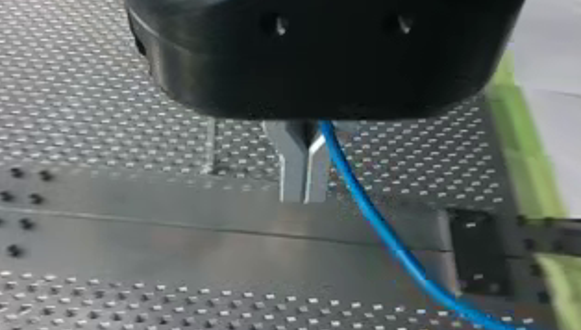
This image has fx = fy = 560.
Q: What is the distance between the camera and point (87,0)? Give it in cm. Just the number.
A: 77
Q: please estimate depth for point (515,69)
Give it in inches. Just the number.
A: 31
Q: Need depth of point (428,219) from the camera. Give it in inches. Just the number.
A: 23
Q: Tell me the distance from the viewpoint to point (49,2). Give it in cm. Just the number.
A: 76
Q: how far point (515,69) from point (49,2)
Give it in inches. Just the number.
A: 25
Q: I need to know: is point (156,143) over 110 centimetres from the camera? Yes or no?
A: no
